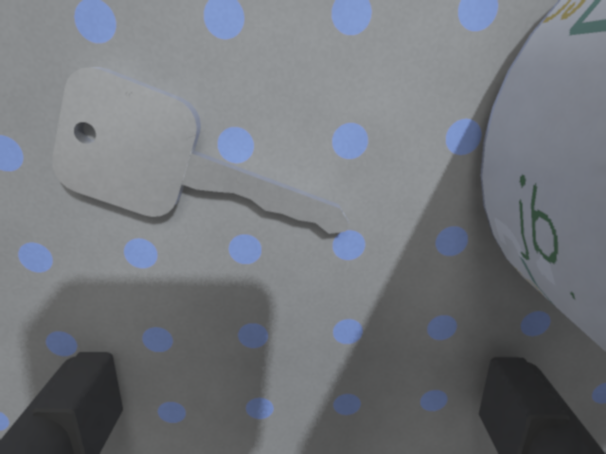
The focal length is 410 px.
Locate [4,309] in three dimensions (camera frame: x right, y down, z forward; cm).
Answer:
(-6.8, 1.9, 9.2)

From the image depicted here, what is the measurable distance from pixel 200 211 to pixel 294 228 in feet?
0.065

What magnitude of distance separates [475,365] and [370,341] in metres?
0.028

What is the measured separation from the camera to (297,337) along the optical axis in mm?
97

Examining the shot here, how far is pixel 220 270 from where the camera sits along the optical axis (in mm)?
90

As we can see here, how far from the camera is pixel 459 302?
0.310 ft

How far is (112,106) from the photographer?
0.073m

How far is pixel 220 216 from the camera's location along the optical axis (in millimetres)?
85

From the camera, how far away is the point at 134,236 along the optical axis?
8.6 centimetres

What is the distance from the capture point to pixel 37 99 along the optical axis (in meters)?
0.076

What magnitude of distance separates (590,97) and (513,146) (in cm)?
1.6

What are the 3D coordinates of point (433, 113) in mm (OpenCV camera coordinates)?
(25, -22, 79)

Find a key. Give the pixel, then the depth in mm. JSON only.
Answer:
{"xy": [156, 153], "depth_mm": 76}

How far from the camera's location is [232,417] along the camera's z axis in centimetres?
10.6
